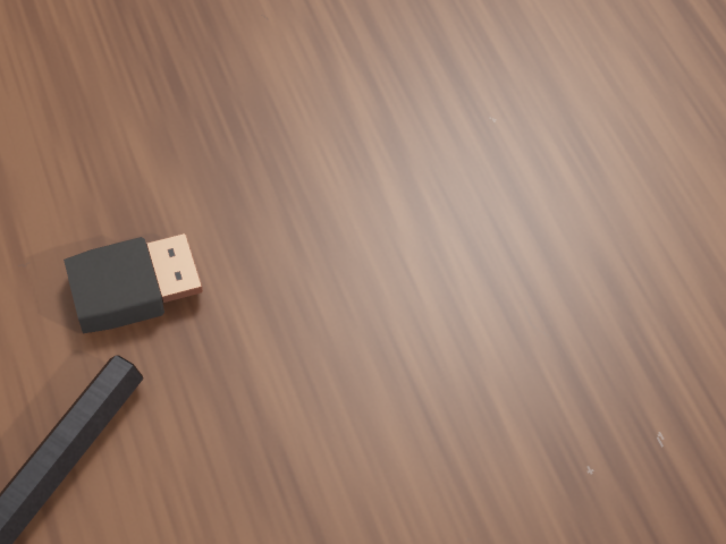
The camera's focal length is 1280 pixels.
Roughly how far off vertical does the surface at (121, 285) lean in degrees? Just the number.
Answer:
90
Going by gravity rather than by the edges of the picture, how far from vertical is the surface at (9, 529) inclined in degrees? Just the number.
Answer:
31
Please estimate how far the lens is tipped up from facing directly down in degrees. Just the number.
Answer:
31
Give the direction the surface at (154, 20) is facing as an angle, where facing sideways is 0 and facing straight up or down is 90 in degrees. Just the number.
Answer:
90
